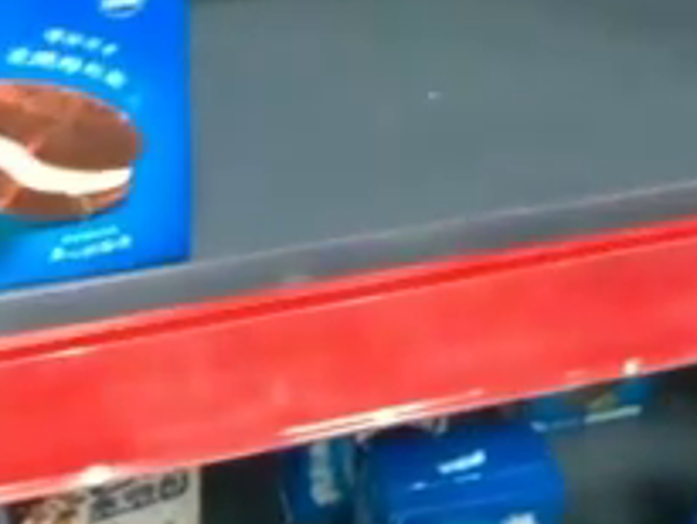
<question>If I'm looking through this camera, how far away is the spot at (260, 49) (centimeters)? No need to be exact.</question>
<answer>33</answer>
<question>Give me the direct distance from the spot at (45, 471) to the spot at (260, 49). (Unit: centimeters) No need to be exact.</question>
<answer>14</answer>
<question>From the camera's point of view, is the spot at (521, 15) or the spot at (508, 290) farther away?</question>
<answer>spot at (521, 15)</answer>
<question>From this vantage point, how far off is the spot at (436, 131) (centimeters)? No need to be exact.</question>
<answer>31</answer>
